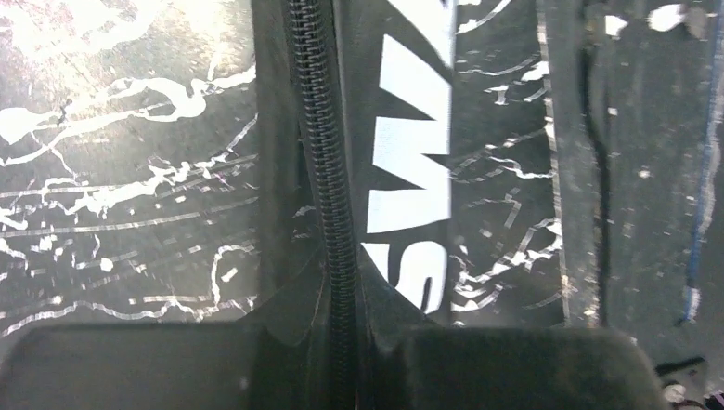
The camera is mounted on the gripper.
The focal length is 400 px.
Which lies at a shorter distance from the camera: the zipper at pixel column 320, row 164 or the spot at column 401, row 49? Use a full sentence. Depth-wise, of the zipper at pixel column 320, row 164 and the spot at column 401, row 49, the nearer is the zipper at pixel column 320, row 164.
Which lies at a shorter distance from the camera: the spot at column 370, row 280 or the spot at column 376, row 178? Use a full sentence. Depth-wise, of the spot at column 370, row 280 and the spot at column 376, row 178, the nearer is the spot at column 370, row 280.
Which lies at a shorter distance from the camera: the spot at column 270, row 231 or the spot at column 61, row 85? Use a full sentence. Depth-wise, of the spot at column 270, row 231 and the spot at column 61, row 85, the nearer is the spot at column 61, row 85.
Camera-to-spot at column 435, row 165 range, in mm? Use a full sentence. Looking through the camera, the spot at column 435, row 165 is about 221 millimeters away.
Could you estimate how far the spot at column 418, row 80 is from the camera, in mm? Use a full sentence. The spot at column 418, row 80 sits 199 millimeters from the camera.
What is the true 3D distance from the zipper at pixel column 320, row 164 to the spot at column 61, row 85, in mm? Use a full sentence. The spot at column 61, row 85 lies at a distance from the zipper at pixel column 320, row 164 of about 150 millimeters.
